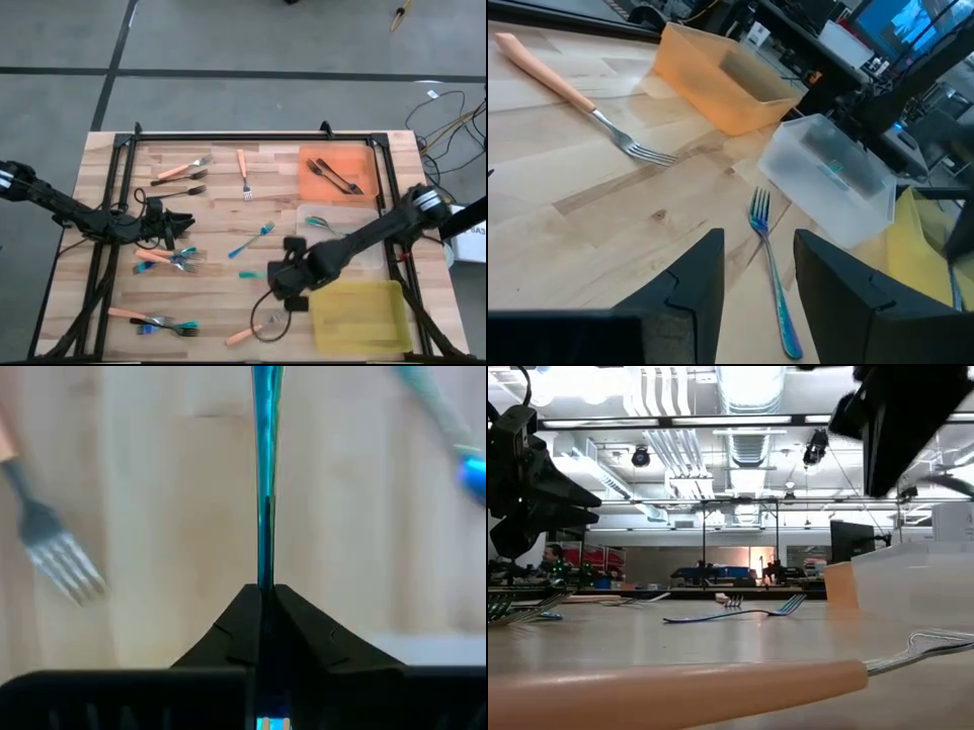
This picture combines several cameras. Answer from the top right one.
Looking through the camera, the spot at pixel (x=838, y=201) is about 0.407m away.
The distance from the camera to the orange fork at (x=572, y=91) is 0.309m.
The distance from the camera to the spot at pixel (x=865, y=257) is 0.440m.
